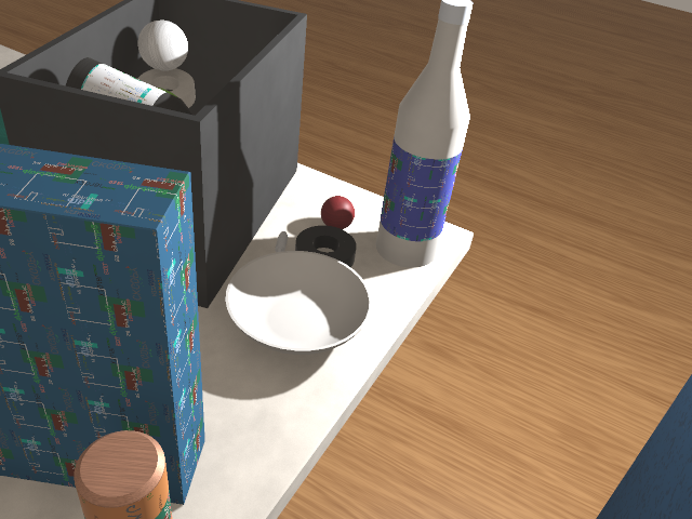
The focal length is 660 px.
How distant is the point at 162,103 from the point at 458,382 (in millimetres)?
1168

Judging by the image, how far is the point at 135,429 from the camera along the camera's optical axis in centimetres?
46.7

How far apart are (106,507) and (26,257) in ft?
0.497

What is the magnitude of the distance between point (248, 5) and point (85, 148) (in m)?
0.300

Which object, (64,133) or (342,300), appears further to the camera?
(342,300)

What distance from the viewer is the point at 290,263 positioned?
0.729 metres

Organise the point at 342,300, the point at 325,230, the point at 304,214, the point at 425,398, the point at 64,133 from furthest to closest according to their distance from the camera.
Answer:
the point at 425,398 > the point at 304,214 > the point at 325,230 > the point at 342,300 > the point at 64,133

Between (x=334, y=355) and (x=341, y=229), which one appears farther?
(x=341, y=229)

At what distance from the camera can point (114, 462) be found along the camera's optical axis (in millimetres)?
399

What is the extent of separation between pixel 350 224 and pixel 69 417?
454 millimetres

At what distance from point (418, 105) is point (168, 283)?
37.5cm

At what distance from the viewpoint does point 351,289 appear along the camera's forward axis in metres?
0.710

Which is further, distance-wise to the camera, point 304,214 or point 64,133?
point 304,214

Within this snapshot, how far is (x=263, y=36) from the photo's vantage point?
81.0cm

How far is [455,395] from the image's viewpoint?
157.2 centimetres

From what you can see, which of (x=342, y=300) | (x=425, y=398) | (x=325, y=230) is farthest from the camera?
(x=425, y=398)

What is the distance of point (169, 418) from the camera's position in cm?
45.4

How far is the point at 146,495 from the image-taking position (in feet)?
1.278

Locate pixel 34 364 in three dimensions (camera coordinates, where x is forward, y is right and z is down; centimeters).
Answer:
(43.3, -20.6, 7.0)

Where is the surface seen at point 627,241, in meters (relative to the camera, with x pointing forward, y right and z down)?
(2.147, 0.922, -0.058)

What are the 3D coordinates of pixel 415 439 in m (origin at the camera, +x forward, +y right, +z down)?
(1.462, 0.155, 0.401)

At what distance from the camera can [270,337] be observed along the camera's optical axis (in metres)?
0.668

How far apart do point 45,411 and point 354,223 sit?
1.527ft
